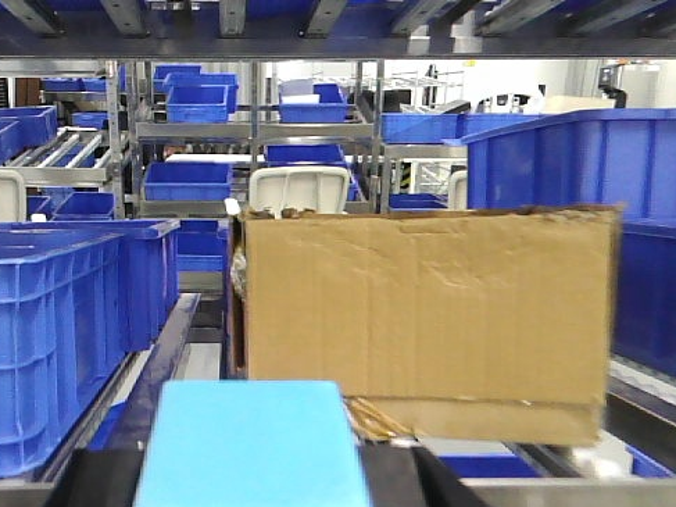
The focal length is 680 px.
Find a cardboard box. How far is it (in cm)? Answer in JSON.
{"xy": [465, 320], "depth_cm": 55.1}
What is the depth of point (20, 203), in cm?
253.0
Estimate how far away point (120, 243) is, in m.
0.86
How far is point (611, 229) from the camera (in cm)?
52.2
